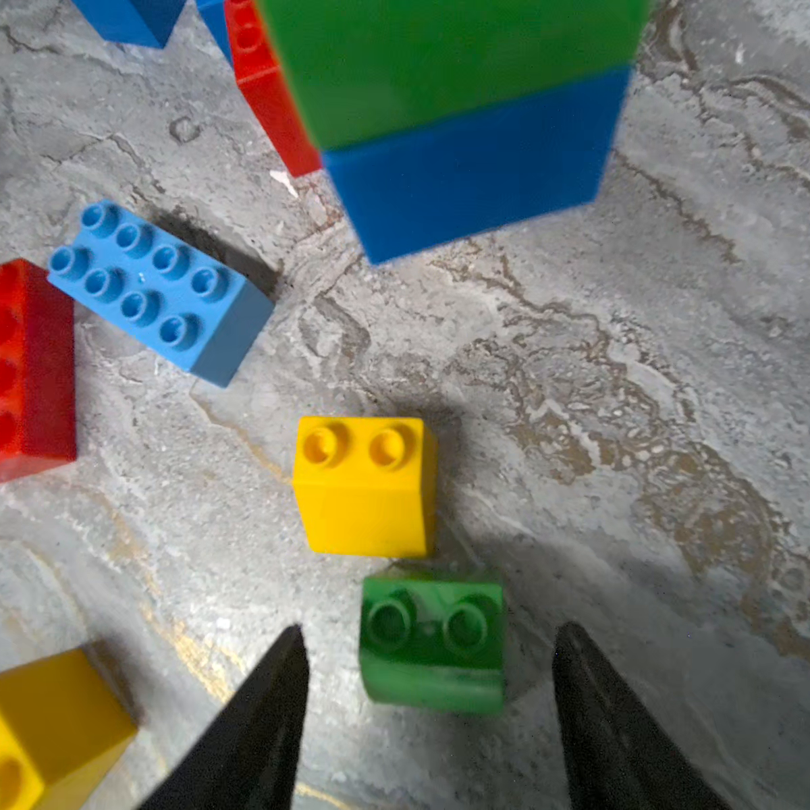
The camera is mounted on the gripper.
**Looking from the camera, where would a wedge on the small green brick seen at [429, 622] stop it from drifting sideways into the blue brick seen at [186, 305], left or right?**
left

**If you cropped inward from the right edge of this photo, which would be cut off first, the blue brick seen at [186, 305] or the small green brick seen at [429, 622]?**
the small green brick

